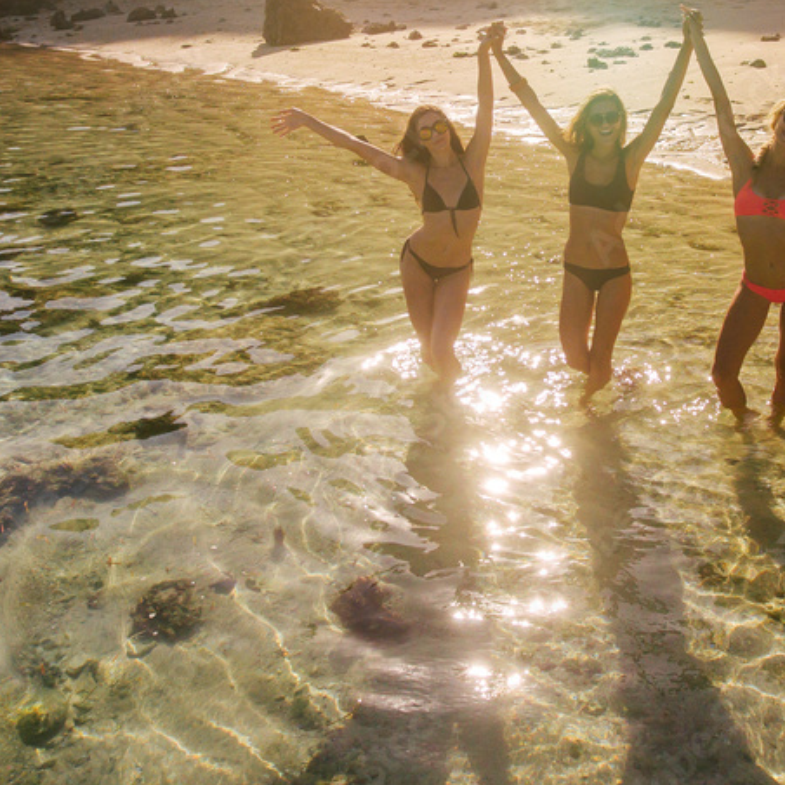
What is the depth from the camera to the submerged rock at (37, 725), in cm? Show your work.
Edges: (14, 722), (65, 722)
Actual size across the view ≈ 19.3 cm
Size in pixels = 65 − 14 = 51 px
Focal length ≈ 910 px
Depth = focal length × actual size / size in pixels = 910 × 19.3 / 51 = 344.4 cm
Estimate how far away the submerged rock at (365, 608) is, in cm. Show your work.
Edges: (355, 579), (403, 639)
Actual size across the view ≈ 33.4 cm
Size in pixels = √((403 − 355)² + (639 − 579)²) = 77 px
Depth = focal length × actual size / size in pixels = 910 × 33.4 / 77 = 394.7 cm
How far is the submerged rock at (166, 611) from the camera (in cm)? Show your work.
Edges: (130, 613), (202, 613)
Actual size across the view ≈ 31.1 cm
Size in pixels = 202 − 130 = 72 px
Depth = focal length × actual size / size in pixels = 910 × 31.1 / 72 = 393.1 cm
